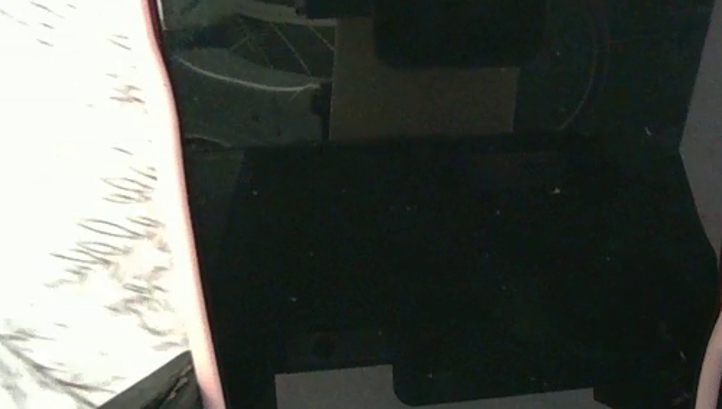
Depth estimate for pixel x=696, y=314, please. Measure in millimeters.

92 millimeters

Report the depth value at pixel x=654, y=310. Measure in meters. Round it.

0.09 meters

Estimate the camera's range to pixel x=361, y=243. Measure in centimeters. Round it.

9 centimeters

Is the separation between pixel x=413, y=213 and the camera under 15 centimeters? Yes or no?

yes

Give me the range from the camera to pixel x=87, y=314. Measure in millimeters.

101 millimeters

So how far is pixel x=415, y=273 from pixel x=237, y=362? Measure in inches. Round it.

1 inch

